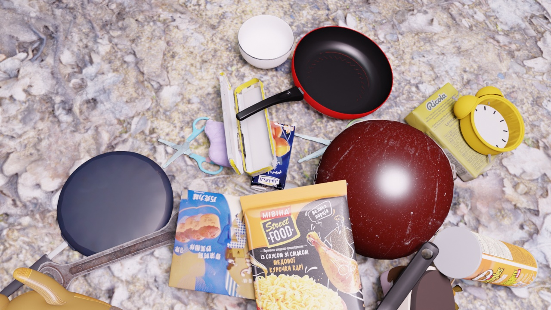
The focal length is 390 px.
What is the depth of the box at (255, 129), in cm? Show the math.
Edges: (243, 83), (254, 176)
Physical size across the line of sight ~ 17.2 cm
Size in pixels = sqrt((254 - 243)**2 + (176 - 83)**2) = 94 px
Depth = focal length * physical size / size in pixels = 390 * 17.2 / 94 = 71.4 cm
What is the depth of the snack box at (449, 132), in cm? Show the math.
Edges: (424, 101), (489, 169)
Physical size across the line of sight ~ 19.0 cm
Size in pixels = sqrt((489 - 424)**2 + (169 - 101)**2) = 94 px
Depth = focal length * physical size / size in pixels = 390 * 19.0 / 94 = 78.8 cm
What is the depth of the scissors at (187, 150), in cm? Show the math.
Edges: (162, 166), (222, 166)
Physical size across the line of sight ~ 11.6 cm
Size in pixels = 222 - 162 = 60 px
Depth = focal length * physical size / size in pixels = 390 * 11.6 / 60 = 75.4 cm
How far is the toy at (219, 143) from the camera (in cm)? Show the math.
Edges: (212, 119), (220, 165)
Physical size across the line of sight ~ 8.8 cm
Size in pixels = sqrt((220 - 212)**2 + (165 - 119)**2) = 47 px
Depth = focal length * physical size / size in pixels = 390 * 8.8 / 47 = 73.0 cm
